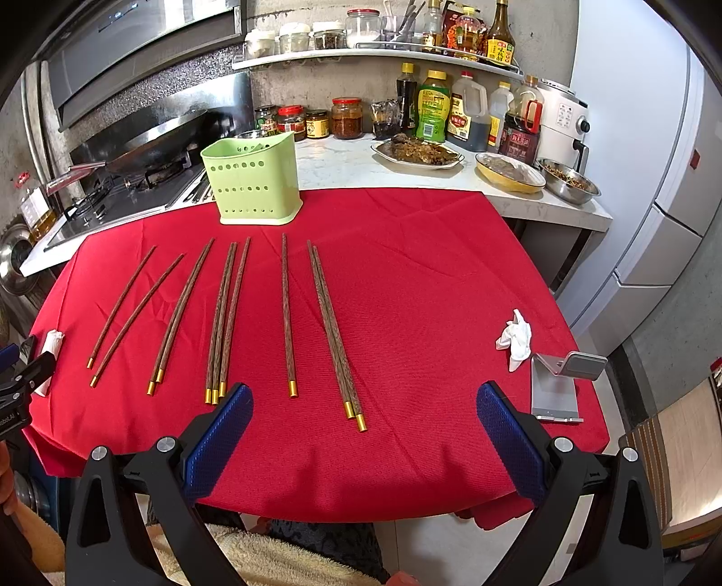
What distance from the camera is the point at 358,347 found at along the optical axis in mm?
281

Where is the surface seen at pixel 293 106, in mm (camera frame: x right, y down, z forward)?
(-215, -613, 660)

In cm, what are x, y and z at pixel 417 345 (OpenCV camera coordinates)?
(5.5, 3.9, 28.3)

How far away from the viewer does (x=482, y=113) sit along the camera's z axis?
0.619 metres

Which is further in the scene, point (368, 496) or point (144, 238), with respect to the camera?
point (144, 238)

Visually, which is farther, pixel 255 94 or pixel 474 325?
pixel 255 94

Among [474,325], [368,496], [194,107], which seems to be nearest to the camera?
[368,496]

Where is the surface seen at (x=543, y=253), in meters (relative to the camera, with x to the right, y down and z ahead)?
(0.664, -0.204, 0.864)

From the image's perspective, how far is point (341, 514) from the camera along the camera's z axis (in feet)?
0.591

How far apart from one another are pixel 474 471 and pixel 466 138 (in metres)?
0.842

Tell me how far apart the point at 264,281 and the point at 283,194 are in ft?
0.482

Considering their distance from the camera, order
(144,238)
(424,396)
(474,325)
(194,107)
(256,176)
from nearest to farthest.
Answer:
(424,396)
(474,325)
(256,176)
(144,238)
(194,107)

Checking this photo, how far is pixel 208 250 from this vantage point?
375 millimetres

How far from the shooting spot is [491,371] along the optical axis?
10.34 inches

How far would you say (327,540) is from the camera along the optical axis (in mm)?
281

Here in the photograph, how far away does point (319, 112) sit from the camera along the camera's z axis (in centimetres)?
67.0

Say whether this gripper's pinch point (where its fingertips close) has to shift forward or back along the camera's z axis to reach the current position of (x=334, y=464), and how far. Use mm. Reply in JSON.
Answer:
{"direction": "forward", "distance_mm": 78}

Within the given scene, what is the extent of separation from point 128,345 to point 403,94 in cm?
88.8

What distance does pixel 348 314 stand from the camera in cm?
30.7

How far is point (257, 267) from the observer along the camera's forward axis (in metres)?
0.354

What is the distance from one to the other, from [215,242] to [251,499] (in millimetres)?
371

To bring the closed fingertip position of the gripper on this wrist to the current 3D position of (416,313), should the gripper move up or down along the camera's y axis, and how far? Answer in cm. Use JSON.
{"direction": "up", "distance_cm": 3.1}

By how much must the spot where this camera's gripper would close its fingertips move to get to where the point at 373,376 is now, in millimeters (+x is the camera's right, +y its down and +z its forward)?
(7, 29, 132)

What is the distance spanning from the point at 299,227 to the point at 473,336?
0.970 feet

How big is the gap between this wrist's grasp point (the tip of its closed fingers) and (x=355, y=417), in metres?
0.120

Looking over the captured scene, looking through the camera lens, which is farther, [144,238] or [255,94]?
[255,94]

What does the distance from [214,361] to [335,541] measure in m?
0.293
